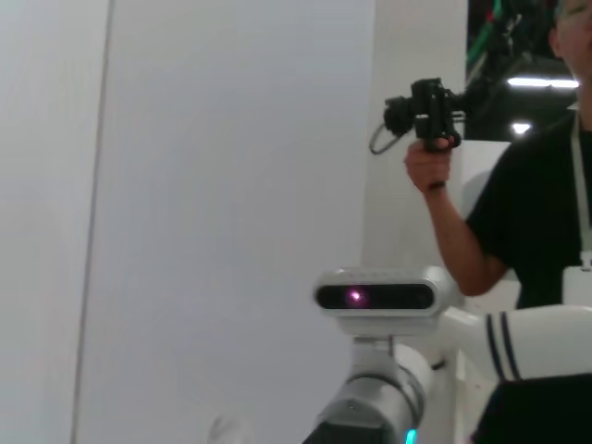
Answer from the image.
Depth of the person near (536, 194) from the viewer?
around 0.93m
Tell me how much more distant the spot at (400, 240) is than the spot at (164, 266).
around 0.84m
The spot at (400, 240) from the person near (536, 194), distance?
around 0.70m
